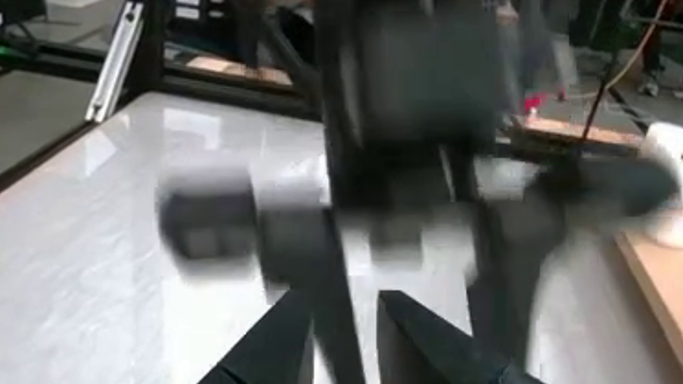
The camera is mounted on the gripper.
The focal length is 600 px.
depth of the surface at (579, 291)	0.475 m
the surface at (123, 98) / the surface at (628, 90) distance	3.724 m
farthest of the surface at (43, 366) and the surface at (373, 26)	The surface at (43, 366)
